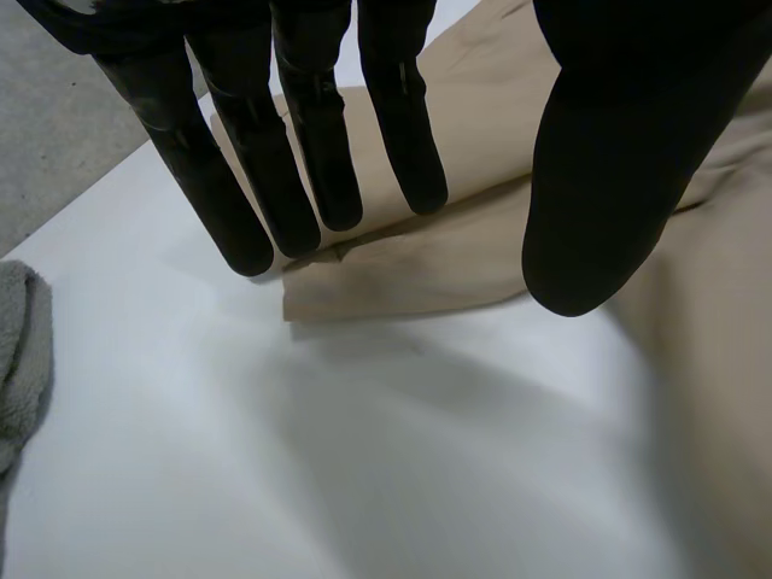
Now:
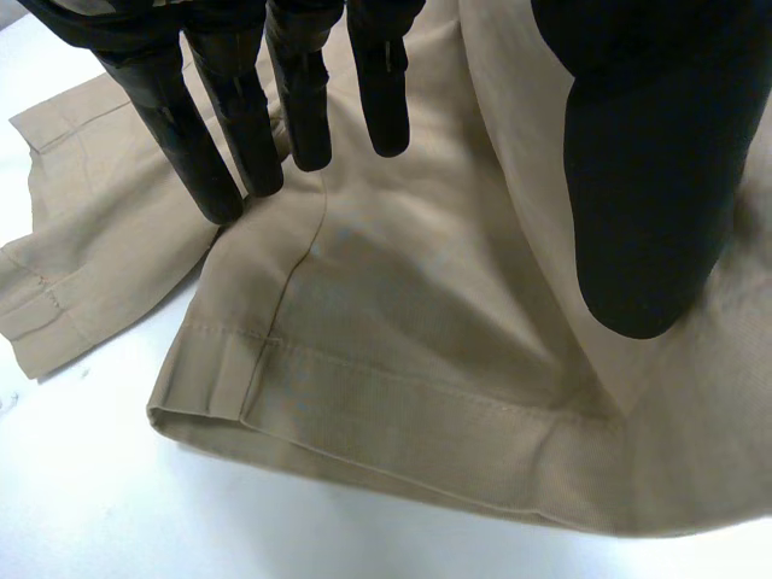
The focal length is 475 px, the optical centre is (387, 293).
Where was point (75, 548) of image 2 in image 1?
out of view
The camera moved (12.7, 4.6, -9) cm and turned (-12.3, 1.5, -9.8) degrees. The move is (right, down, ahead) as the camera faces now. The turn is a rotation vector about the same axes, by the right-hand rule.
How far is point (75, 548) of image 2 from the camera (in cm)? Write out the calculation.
Same point in image 1: out of view, so can't triangulate
Depth by eye ~ 18.3 cm
